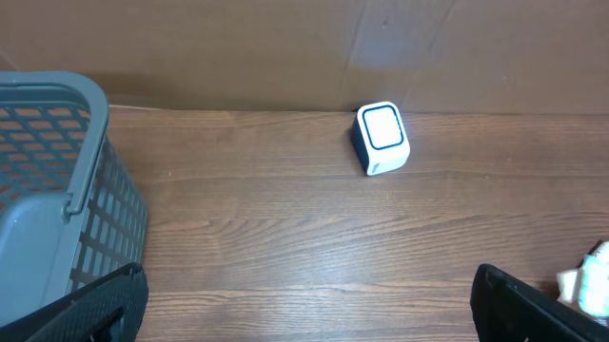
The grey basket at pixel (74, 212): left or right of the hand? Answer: left
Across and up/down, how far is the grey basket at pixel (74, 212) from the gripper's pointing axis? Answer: 22.1 cm to the left / 9.1 cm down
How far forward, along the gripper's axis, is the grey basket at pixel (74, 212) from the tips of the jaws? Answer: roughly 17.3 cm
